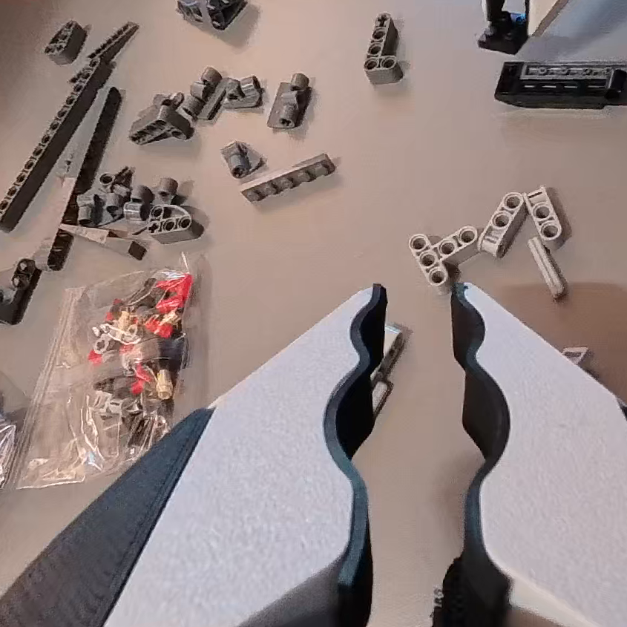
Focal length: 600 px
- depth at the small plate at pixel (x=502, y=38): 210 mm
- range offset the point at (x=222, y=292) behind the long black plate at pixel (x=564, y=83): 46 mm
- the point at (x=472, y=107) depth value: 235 mm
- estimated depth of the point at (x=392, y=462): 193 mm
